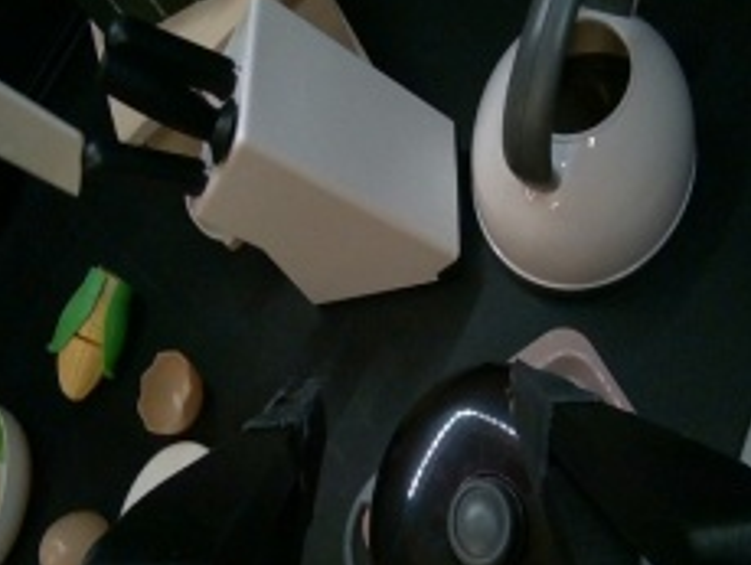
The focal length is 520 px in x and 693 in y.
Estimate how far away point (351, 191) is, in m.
0.254
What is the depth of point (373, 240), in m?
0.278
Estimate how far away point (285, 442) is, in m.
0.108
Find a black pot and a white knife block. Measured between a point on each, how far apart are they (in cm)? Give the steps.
Black pot: pixel (465, 556), depth ≈ 19.2 cm
White knife block: pixel (341, 148), depth ≈ 25.5 cm
Offset across the image ≈ 14.3 cm
Depth offset = 25.5 − 19.2 = 6.3 cm
Distance = √(offset across the image² + depth offset²) = √(14.3² + 6.3²) = 15.6 cm
